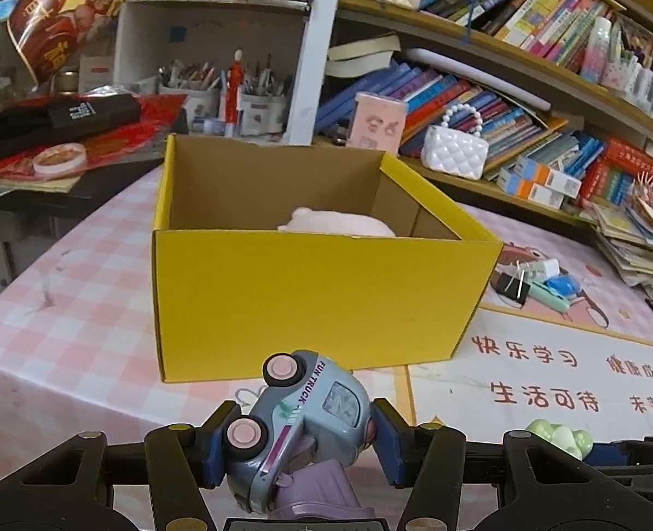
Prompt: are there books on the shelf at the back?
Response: Yes, there are many books on the shelf.

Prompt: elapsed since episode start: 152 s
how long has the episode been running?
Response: 152 s

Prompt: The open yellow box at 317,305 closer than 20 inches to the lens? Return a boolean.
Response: True

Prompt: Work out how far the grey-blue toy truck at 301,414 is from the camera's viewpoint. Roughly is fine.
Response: Roughly 5 inches.

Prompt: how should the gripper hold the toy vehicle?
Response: Grip it gently but firmly by the body, keeping off the wheels.

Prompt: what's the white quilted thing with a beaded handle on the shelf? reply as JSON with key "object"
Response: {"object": "small handbag"}

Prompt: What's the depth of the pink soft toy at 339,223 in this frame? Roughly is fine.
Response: Roughly 13 inches.

